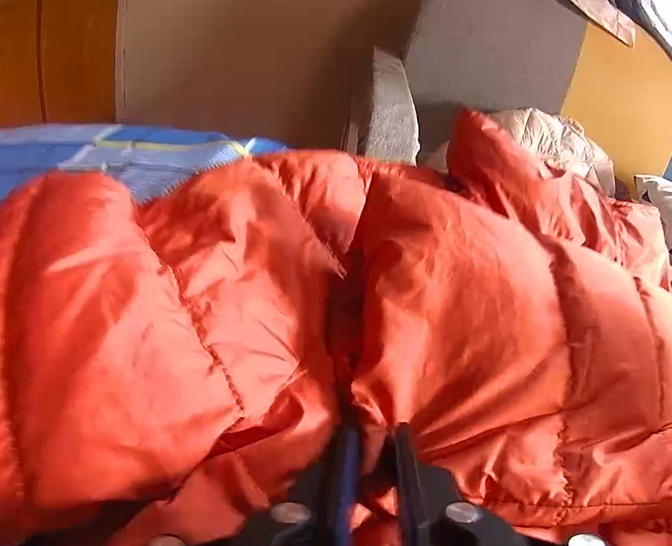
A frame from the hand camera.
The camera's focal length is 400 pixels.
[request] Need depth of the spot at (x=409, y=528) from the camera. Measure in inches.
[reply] 2.6 inches
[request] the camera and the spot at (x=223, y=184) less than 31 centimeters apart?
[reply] Yes
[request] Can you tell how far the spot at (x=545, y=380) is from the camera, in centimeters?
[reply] 11.9 centimeters
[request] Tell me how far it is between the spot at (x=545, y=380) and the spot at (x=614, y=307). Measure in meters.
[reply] 0.050 meters
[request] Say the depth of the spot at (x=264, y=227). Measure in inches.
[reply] 6.2 inches
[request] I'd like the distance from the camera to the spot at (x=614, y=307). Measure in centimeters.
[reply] 13.3 centimeters
